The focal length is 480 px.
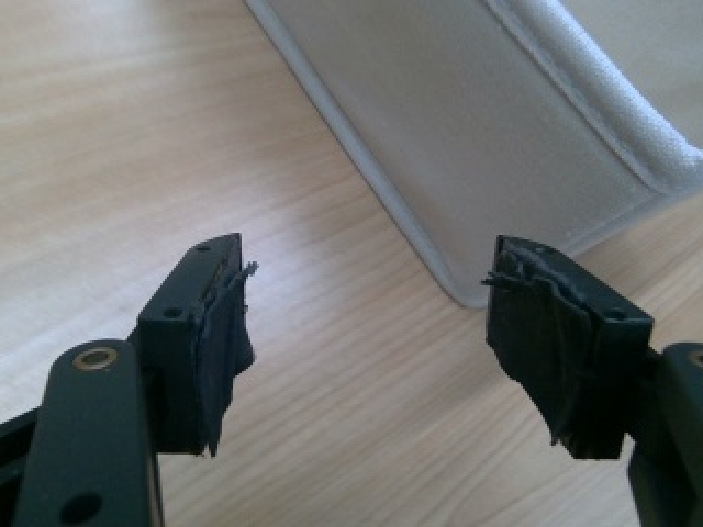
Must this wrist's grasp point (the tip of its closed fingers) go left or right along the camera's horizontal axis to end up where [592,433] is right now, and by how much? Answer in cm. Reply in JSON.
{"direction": "right", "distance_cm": 3.6}

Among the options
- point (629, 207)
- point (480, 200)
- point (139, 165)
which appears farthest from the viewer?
point (139, 165)

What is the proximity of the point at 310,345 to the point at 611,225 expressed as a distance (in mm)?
99

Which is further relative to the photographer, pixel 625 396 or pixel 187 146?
pixel 187 146

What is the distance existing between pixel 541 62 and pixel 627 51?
111 millimetres

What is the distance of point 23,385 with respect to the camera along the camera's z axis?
0.453 feet

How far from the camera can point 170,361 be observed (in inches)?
2.83

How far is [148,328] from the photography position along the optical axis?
71mm

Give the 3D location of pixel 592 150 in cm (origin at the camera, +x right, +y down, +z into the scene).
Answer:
(5.4, -2.5, 11.0)

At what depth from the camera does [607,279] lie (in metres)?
0.22

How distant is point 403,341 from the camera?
17.8 centimetres

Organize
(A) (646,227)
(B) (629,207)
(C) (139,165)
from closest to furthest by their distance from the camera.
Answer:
(B) (629,207) < (C) (139,165) < (A) (646,227)

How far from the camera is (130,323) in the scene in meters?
0.15

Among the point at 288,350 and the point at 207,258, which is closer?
the point at 207,258

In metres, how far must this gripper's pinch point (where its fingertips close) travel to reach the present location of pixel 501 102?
0.06

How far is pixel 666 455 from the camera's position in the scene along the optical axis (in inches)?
2.74

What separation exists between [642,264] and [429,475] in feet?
0.47

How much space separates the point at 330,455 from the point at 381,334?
46 mm

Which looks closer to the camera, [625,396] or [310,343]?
[625,396]

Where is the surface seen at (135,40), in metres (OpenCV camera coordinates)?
(-0.089, -0.092, 0.190)

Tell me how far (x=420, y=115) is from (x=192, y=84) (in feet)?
0.32

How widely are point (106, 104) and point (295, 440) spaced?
0.14 metres

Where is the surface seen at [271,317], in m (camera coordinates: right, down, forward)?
(-0.029, 0.019, 0.167)

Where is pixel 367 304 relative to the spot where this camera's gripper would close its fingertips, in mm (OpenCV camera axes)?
(3, 13, 68)

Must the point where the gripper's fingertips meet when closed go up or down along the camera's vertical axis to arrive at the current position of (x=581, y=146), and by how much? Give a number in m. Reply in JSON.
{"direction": "up", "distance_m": 0.029}

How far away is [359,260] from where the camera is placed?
7.29 inches

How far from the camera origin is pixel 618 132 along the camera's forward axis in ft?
0.34
